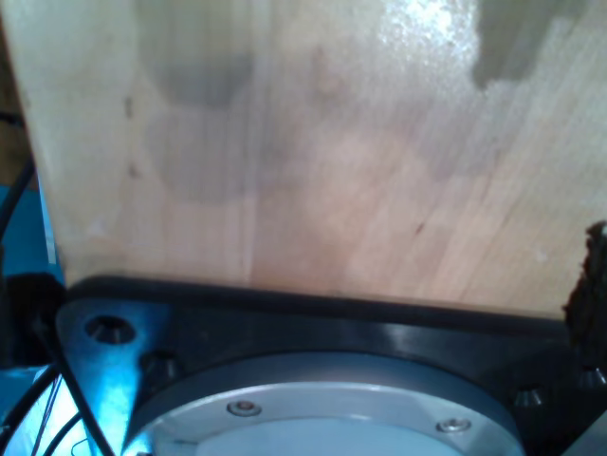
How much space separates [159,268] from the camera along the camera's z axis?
5.13 inches

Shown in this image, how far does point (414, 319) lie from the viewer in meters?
0.136

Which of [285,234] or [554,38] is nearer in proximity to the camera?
[554,38]

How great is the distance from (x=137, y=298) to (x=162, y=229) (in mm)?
19

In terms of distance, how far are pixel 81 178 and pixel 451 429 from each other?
10.9 centimetres

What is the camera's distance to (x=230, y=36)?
92 millimetres

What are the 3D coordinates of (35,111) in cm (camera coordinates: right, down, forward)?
(-4.7, -2.1, 10.2)

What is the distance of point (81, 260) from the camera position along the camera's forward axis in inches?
5.08

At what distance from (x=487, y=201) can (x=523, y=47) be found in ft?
0.106

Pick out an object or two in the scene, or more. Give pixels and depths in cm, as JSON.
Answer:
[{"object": "wooden board", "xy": [284, 142], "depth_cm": 10.6}]

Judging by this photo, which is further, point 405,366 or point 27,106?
point 405,366

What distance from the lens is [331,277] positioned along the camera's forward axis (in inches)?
5.18

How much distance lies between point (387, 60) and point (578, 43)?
30 mm

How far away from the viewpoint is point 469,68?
9.5 cm

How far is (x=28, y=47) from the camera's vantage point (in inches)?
3.70

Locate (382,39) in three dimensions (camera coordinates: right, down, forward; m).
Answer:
(0.013, -0.030, 0.092)

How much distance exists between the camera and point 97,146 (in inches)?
4.22
